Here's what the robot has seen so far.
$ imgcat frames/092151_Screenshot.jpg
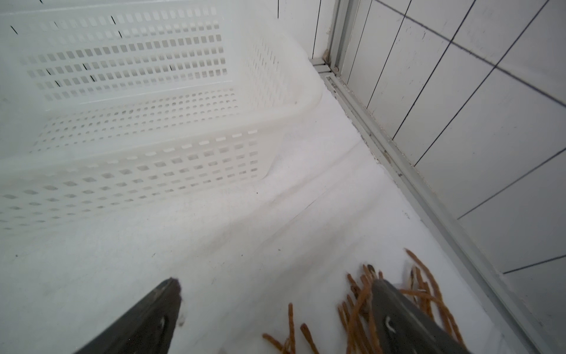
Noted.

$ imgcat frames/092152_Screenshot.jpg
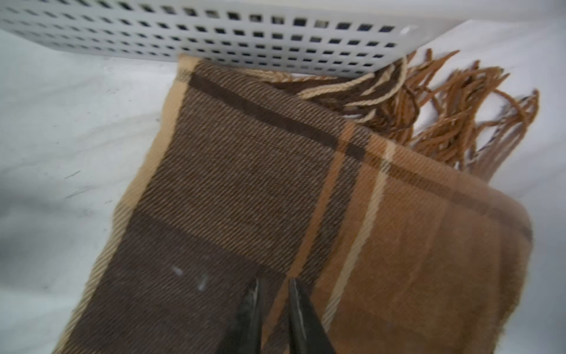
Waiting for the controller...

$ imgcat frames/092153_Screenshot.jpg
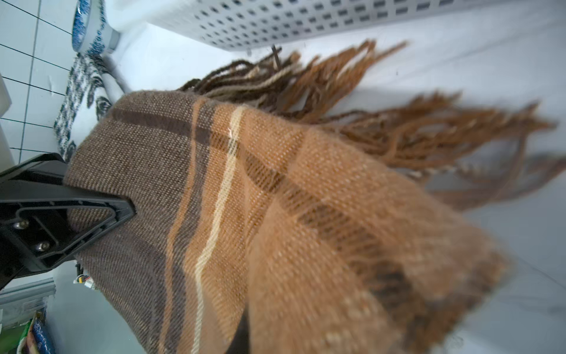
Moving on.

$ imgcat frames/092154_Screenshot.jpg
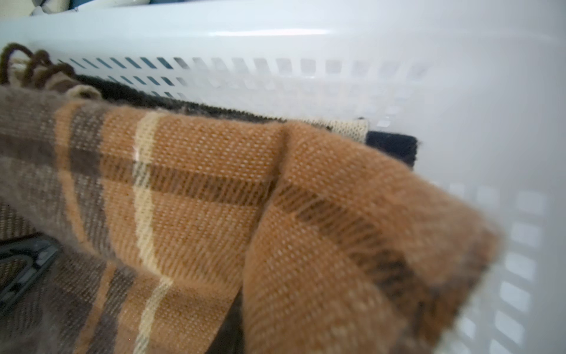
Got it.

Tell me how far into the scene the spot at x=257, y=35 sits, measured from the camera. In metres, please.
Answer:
0.083 m.
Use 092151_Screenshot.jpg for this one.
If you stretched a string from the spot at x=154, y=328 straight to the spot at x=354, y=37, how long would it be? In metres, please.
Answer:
0.470 m.
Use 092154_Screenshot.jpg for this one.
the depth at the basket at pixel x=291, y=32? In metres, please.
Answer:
0.079 m.
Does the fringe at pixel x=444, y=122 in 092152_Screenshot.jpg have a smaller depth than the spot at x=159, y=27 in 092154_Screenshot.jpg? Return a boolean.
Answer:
False
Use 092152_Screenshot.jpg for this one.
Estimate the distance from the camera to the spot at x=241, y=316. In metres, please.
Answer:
0.070 m.
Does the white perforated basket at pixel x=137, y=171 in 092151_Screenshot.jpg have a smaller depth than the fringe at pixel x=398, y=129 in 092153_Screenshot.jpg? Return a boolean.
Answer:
False
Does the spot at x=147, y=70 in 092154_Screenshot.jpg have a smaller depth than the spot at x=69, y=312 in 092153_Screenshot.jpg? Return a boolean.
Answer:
True
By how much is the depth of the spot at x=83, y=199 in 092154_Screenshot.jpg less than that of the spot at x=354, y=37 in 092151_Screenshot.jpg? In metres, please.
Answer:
0.305 m.
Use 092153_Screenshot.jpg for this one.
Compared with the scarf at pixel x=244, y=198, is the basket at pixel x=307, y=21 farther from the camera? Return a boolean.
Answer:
True
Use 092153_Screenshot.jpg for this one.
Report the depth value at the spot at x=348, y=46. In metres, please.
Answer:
0.152 m.
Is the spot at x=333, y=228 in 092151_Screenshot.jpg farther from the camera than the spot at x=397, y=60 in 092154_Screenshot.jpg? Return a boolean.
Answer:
True
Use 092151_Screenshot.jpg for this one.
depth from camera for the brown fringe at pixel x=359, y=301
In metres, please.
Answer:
0.148 m.
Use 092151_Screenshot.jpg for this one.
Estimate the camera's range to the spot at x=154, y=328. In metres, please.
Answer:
0.076 m.
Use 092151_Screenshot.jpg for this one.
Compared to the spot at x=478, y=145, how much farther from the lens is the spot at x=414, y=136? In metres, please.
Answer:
0.072 m.
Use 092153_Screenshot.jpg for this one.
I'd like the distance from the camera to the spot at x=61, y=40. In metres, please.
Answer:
0.475 m.
